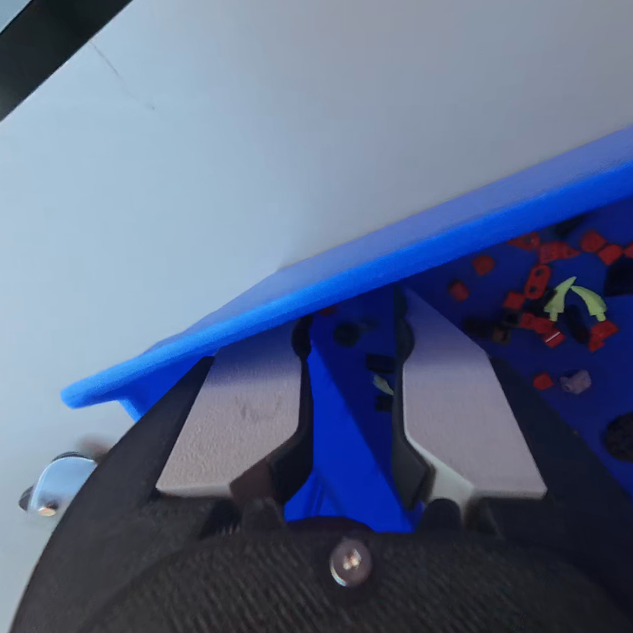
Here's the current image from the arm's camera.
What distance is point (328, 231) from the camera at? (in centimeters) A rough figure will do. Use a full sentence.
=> The estimated depth of point (328, 231) from the camera is 16 centimeters.
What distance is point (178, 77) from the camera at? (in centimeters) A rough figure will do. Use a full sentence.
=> The estimated depth of point (178, 77) from the camera is 15 centimeters.
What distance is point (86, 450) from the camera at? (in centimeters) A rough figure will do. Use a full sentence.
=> The estimated depth of point (86, 450) from the camera is 26 centimeters.
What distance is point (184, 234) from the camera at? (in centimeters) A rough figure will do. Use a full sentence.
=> The estimated depth of point (184, 234) from the camera is 18 centimeters.
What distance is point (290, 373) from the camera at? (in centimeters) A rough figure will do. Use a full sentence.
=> The estimated depth of point (290, 373) from the camera is 9 centimeters.
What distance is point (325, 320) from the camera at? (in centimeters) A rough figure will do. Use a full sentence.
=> The estimated depth of point (325, 320) from the camera is 18 centimeters.
